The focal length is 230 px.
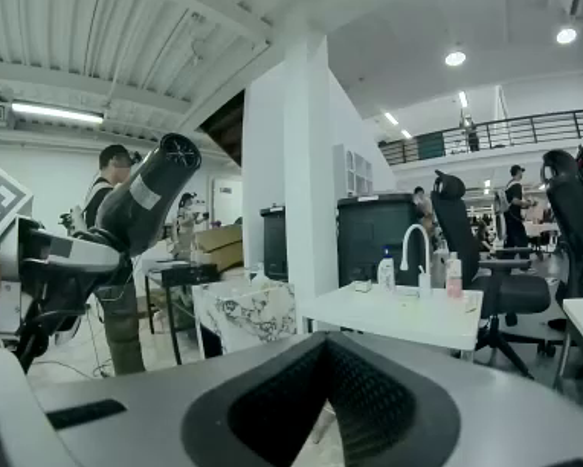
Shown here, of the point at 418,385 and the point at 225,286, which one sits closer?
the point at 418,385

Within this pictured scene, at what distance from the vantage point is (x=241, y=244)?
8.377ft

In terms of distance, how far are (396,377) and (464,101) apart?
7230mm

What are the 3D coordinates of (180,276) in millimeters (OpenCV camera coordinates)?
(-968, 379, 1958)

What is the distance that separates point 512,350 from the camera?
865 mm

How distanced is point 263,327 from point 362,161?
2829 mm

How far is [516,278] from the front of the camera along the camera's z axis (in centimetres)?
93.4

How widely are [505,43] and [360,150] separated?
4494mm

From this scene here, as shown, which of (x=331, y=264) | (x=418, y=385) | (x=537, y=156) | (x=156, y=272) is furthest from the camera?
(x=537, y=156)

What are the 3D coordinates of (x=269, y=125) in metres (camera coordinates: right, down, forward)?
(-0.248, -1.096, 2.247)

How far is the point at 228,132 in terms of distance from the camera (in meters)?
3.257

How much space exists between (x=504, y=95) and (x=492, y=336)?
6532 mm

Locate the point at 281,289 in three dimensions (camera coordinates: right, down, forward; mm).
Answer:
(-63, 331, 1368)

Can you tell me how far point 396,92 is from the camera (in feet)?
16.503

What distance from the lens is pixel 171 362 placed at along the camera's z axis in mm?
2019

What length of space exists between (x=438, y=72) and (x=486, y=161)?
2582 millimetres

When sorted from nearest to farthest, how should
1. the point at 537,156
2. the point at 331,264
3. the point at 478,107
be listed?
the point at 331,264 < the point at 537,156 < the point at 478,107

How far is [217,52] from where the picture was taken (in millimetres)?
1982

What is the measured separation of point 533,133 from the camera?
3.528 m

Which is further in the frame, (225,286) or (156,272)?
(156,272)

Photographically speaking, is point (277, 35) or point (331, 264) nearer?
point (331, 264)

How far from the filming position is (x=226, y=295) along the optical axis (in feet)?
4.353

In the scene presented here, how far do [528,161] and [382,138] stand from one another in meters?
4.162
